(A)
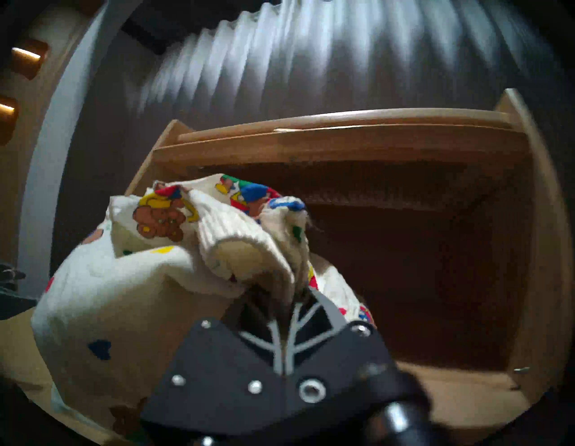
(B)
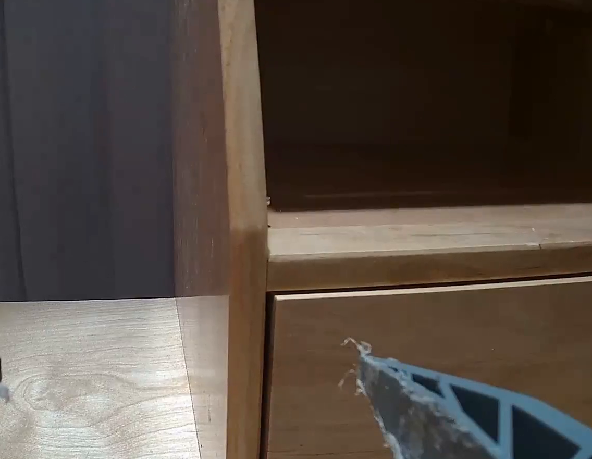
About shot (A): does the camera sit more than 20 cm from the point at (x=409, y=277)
yes
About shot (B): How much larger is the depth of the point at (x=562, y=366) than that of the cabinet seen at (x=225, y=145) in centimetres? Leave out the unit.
5.4
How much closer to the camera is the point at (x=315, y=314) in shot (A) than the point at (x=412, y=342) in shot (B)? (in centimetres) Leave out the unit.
11.7
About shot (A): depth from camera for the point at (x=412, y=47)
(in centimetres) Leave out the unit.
62.3
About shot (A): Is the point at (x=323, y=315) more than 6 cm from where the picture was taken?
yes
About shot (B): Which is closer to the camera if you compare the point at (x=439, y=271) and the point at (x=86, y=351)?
point at (x=439, y=271)
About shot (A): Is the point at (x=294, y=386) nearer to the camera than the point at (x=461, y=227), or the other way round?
point at (x=294, y=386)
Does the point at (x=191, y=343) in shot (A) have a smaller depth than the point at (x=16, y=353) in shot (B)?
yes
